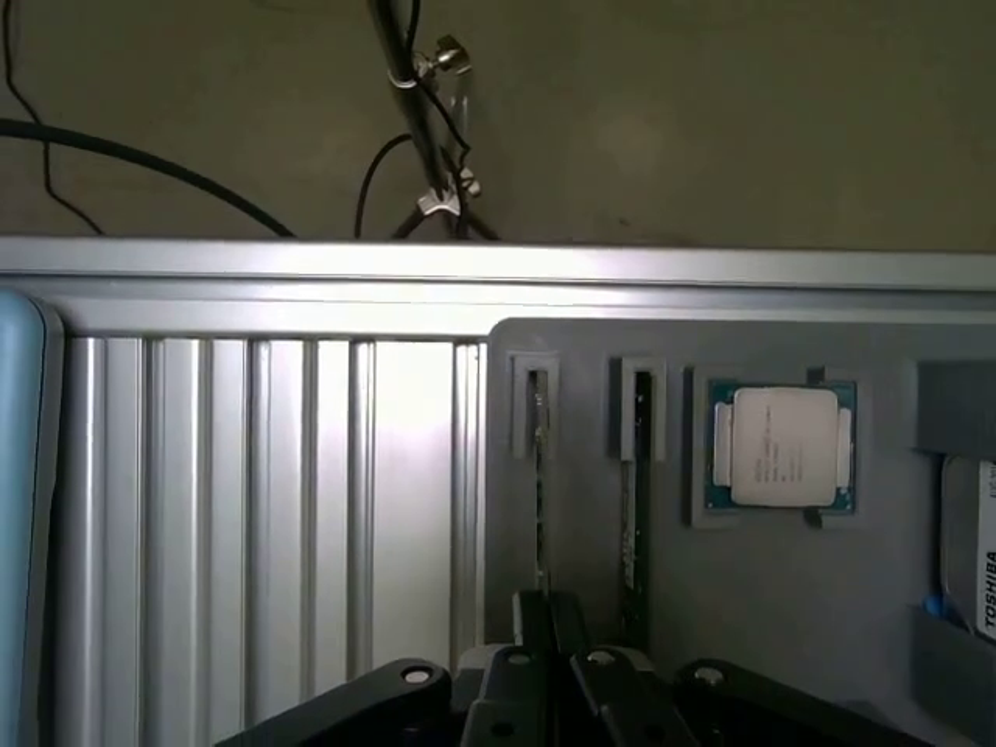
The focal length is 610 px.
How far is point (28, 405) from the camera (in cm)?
20.3
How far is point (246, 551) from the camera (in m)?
0.233
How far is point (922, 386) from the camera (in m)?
0.225
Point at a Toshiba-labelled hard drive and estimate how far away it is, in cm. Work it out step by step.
Location: (971, 545)
Endpoints: (967, 458), (967, 627)
Span in the image = 627 - 458 = 169 px
True span ≈ 5.8 cm
Distance = focal length · true span / span in the image = 610 · 5.8 / 169 = 20.9 cm
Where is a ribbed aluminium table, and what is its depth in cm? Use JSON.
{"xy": [280, 497], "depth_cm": 23.4}
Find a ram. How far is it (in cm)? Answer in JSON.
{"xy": [539, 469], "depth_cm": 21.6}
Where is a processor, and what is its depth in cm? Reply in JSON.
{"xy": [785, 450], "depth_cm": 21.5}
